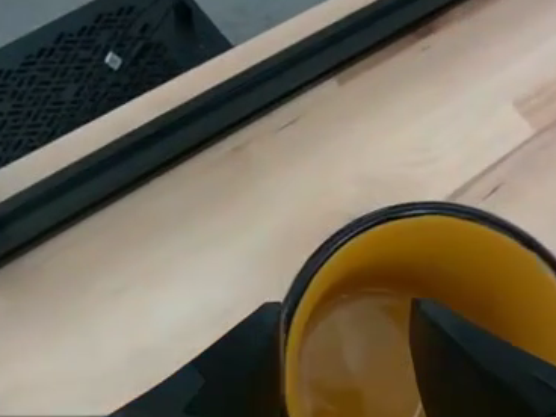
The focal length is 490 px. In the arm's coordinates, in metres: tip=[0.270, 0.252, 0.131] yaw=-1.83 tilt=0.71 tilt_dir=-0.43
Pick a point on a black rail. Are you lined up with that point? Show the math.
Black rail: at (189, 111)
Going straight down, the gripper lands at: (281, 374)
Gap right in the image ~ -0.053 m
Gap up in the image ~ 0.137 m
Image right, in the arm's axes = (cos(yaw), sin(yaw)) = (cos(-1.83), sin(-1.83)) = (-0.256, -0.967)
Image up, in the arm's axes = (-sin(yaw), cos(yaw)) = (0.967, -0.256)
Move = gap right * image right + gap up * image up = -0.053 * (-0.256, -0.967) + 0.137 * (0.967, -0.256) = (0.146, 0.016) m
Goal = tip + move = (0.270, 0.252) + (0.146, 0.016) = (0.416, 0.268) m
Distance to move = sqrt(0.146**2 + 0.016**2) = 0.147 m
Lined up (within 0.02 m)? 0.147 >= 0.02, so no
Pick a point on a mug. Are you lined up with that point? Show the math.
Mug: at (475, 275)
Going straight down, the gripper lands at: (281, 374)
Gap right in the image ~ 0.069 m
Gap up in the image ~ 0.032 m
Image right, in the arm's axes = (cos(yaw), sin(yaw)) = (cos(-1.83), sin(-1.83)) = (-0.256, -0.967)
Image up, in the arm's axes = (-sin(yaw), cos(yaw)) = (0.967, -0.256)
Move = gap right * image right + gap up * image up = 0.069 * (-0.256, -0.967) + 0.032 * (0.967, -0.256) = (0.013, -0.075) m
Goal = tip + move = (0.270, 0.252) + (0.013, -0.075) = (0.283, 0.177) m
Distance to move = sqrt(0.013**2 + (-0.075)**2) = 0.076 m
Lined up (within 0.02 m)? 0.076 >= 0.02, so no
